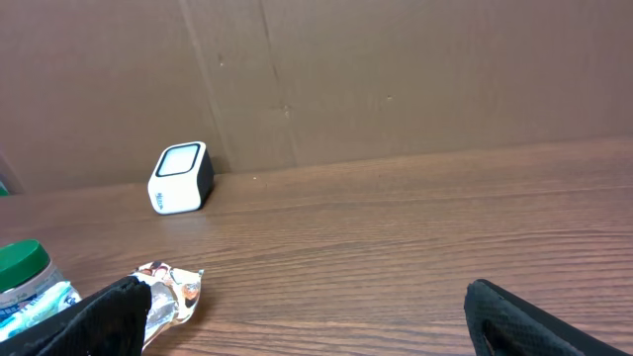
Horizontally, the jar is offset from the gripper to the left.
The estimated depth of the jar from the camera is 0.347 meters.
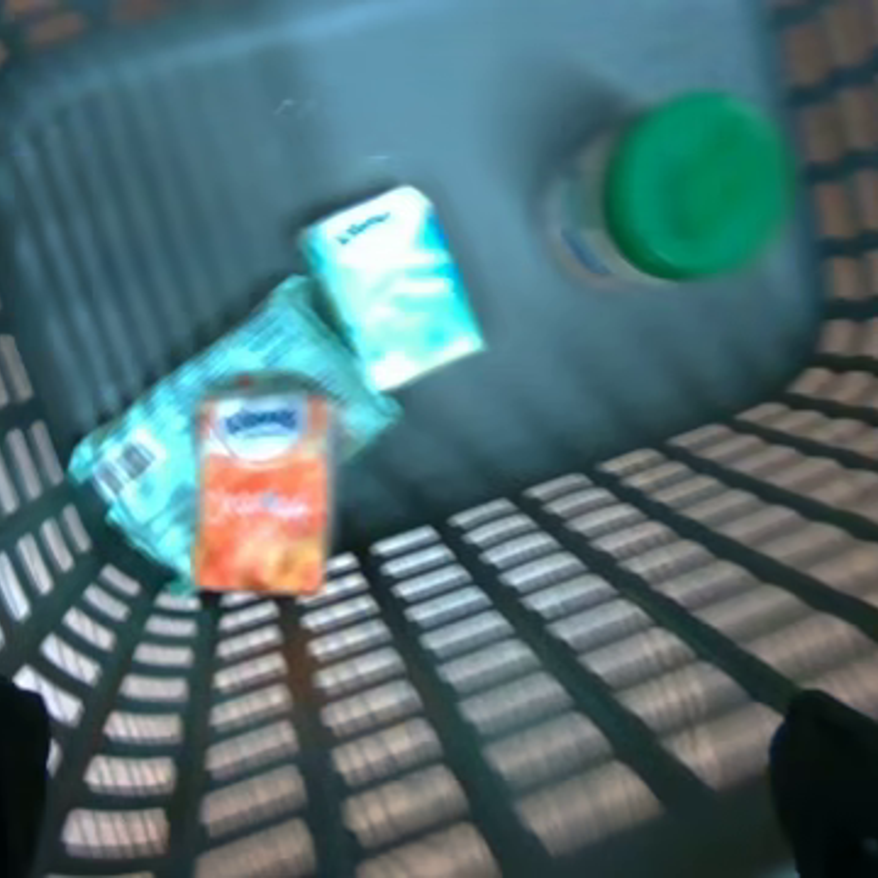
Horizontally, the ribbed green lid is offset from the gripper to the right.
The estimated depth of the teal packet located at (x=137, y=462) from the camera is 0.322 meters.
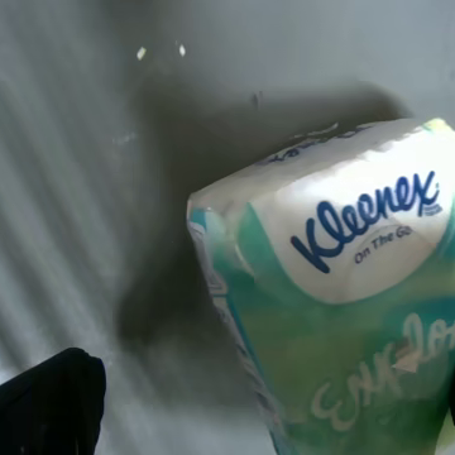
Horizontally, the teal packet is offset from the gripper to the right.
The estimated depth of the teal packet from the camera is 0.073 meters.
